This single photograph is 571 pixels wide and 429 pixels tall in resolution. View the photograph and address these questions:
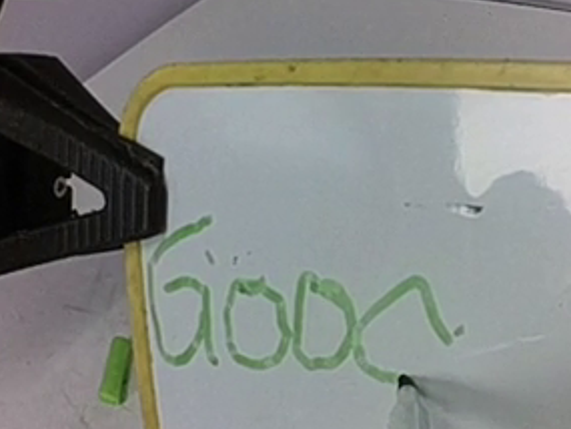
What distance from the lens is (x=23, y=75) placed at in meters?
0.198

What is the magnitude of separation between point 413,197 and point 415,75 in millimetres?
24

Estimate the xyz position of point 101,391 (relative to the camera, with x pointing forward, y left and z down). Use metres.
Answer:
(0.369, 0.104, 0.097)

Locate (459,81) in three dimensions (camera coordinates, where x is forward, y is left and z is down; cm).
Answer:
(12.4, -3.2, -2.5)

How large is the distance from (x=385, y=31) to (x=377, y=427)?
49.2 centimetres

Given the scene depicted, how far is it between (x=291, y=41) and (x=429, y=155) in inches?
20.55

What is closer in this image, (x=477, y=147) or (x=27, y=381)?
(x=477, y=147)

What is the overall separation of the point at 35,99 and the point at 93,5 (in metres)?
0.596

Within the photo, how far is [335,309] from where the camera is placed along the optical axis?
0.492 feet

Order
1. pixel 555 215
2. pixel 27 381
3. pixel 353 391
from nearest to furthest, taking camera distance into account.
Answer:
pixel 555 215, pixel 353 391, pixel 27 381

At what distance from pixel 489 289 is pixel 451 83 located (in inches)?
1.60

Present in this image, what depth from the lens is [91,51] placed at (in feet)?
2.422

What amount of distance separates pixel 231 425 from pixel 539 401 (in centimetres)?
8.2

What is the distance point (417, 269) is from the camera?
137mm

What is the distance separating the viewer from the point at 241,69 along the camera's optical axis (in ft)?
0.497

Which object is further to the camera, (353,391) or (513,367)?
(353,391)

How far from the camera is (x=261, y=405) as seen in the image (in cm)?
16.7

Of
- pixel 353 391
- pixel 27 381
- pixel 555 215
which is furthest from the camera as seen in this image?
pixel 27 381

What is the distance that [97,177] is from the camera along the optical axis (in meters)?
0.174

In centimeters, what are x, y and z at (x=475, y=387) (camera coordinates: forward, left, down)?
(13.5, -3.8, 3.6)

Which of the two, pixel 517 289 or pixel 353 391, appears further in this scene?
pixel 353 391

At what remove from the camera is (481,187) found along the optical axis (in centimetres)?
12.6

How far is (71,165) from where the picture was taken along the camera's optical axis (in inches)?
6.87
